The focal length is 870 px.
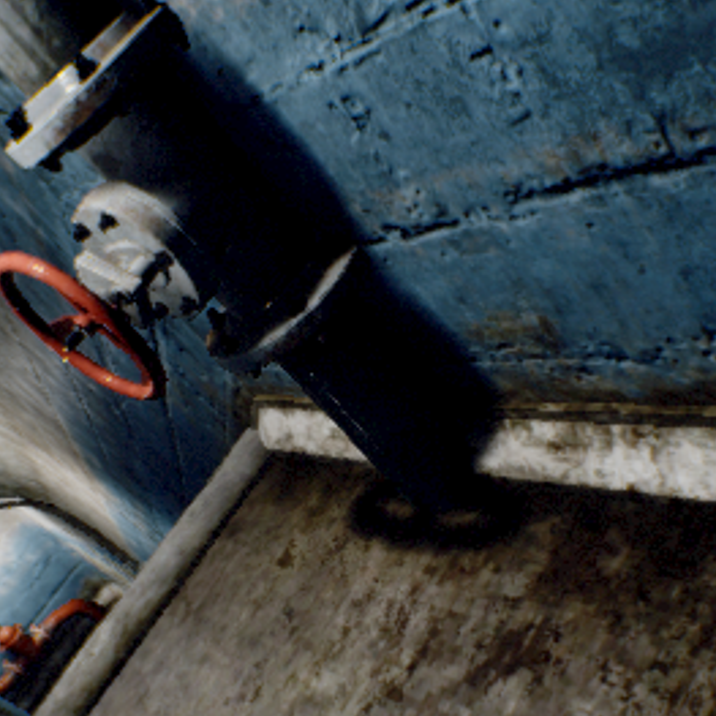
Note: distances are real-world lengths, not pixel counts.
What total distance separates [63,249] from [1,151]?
358 mm

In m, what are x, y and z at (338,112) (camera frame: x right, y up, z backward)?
(-0.03, 0.36, -1.40)

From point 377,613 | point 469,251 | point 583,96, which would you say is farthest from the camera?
point 377,613

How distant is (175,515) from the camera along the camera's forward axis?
191 inches

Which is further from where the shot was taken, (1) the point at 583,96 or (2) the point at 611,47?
(1) the point at 583,96

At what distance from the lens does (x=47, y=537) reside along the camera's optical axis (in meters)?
10.5

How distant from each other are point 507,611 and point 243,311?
2.48 ft

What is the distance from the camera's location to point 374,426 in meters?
1.80

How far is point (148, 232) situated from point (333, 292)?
1.11ft

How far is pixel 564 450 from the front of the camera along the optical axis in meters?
1.69

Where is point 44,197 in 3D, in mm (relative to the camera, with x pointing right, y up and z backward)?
(-812, 397, -2316)

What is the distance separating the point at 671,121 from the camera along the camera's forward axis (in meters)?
1.07

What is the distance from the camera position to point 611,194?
1.21 m

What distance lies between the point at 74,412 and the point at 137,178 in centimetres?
290

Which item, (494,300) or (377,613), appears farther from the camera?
(377,613)

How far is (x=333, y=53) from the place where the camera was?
1.31 m

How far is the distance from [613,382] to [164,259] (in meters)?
0.79

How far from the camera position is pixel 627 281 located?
1314 millimetres

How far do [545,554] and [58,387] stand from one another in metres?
2.90

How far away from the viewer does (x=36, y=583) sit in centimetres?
1049

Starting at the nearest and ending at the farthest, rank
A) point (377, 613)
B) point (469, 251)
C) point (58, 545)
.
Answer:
point (469, 251)
point (377, 613)
point (58, 545)

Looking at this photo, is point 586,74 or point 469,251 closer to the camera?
point 586,74

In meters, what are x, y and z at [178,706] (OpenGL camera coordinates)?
(-0.44, -0.85, -2.01)
